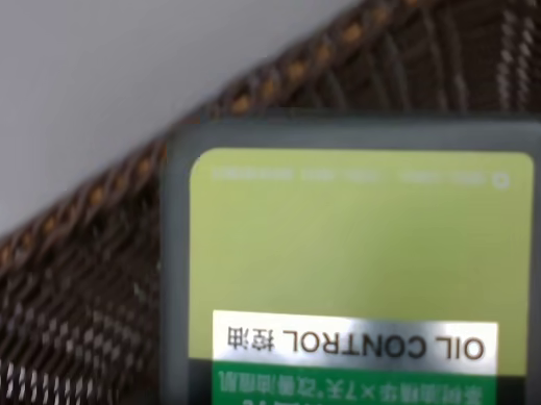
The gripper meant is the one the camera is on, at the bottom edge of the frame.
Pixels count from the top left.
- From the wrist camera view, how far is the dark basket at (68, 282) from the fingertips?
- 192mm
